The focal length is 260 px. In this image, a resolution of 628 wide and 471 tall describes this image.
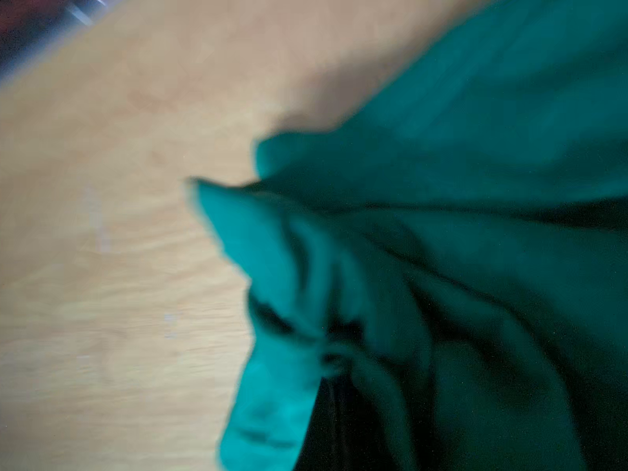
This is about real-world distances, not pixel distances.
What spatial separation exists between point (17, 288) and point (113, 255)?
119 millimetres

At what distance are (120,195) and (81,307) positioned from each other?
0.283 ft

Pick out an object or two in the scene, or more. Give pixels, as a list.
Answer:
- cloth (481,252)

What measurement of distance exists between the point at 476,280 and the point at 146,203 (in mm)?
195

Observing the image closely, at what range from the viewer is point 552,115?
3.62 inches

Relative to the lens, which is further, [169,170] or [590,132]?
[169,170]

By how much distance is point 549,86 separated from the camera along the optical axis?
93mm

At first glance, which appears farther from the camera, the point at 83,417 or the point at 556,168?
the point at 83,417

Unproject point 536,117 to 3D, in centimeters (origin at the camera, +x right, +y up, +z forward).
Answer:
(8.4, 4.2, 9.4)

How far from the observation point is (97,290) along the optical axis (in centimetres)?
19.9

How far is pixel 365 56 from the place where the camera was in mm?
126

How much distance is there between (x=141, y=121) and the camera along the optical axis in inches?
7.19

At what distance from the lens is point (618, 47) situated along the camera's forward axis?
3.37 inches

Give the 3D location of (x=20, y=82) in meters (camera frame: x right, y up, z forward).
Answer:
(-0.247, 0.121, 0.235)

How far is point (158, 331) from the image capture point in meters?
0.18

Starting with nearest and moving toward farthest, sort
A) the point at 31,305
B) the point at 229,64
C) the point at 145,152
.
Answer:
the point at 229,64 → the point at 145,152 → the point at 31,305

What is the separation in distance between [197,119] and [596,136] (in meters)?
0.19

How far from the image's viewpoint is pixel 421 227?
0.11 metres
